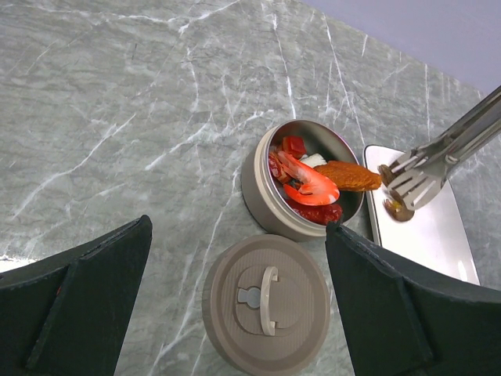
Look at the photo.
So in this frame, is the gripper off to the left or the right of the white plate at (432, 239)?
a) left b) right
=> a)
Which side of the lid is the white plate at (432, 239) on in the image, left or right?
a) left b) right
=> b)
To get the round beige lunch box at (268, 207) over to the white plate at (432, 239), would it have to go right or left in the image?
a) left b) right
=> b)
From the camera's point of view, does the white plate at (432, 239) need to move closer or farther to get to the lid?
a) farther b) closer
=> b)
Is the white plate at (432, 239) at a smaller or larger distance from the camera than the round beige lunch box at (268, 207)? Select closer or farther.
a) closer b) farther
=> b)
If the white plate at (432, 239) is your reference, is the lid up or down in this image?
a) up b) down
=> b)
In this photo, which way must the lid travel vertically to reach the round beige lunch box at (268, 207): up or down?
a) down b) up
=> b)
